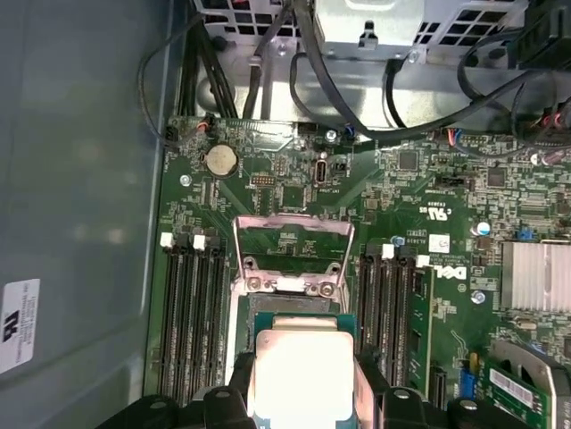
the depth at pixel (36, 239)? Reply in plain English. Pixel (36, 239) sits about 5.0 inches away.
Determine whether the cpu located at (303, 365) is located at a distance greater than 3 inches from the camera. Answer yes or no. Yes
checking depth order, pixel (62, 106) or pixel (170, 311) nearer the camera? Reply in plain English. Pixel (62, 106) sits closer.
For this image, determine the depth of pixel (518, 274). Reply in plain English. Its depth is about 8.5 inches.
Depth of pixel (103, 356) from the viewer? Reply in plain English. Estimated at 7.2 inches.
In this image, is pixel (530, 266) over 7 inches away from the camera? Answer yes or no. Yes
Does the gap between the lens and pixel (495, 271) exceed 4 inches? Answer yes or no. Yes
